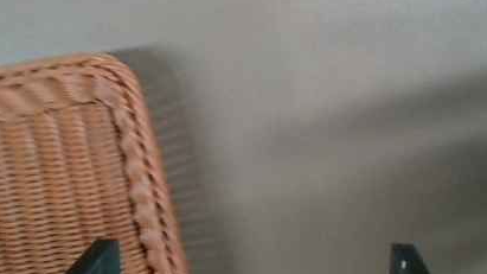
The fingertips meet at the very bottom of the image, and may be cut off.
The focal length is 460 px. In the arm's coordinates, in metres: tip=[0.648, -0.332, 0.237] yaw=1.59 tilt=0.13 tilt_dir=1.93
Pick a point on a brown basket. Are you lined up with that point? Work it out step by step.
Brown basket: pixel (32, 160)
Spot straight below the gripper: (238, 155)
Error right in the image ≈ -0.167 m
Error up in the image ≈ 0.004 m
Image right, in the arm's axes = (cos(yaw), sin(yaw)) = (cos(1.59), sin(1.59)) = (-0.019, 1.000)
Image up, in the arm's axes = (-sin(yaw), cos(yaw)) = (-1.000, -0.019)
Move = error right × image right + error up × image up = -0.167 × (-0.019, 1.000) + 0.004 × (-1.000, -0.019) = (-0.001, -0.167) m
New position = tip + move = (0.648, -0.332) + (-0.001, -0.167) = (0.647, -0.499) m
Length of the move = √((-0.001)² + (-0.167)²) = 0.167 m
Lined up (within 0.02 m)? 0.167 ≥ 0.02, so no
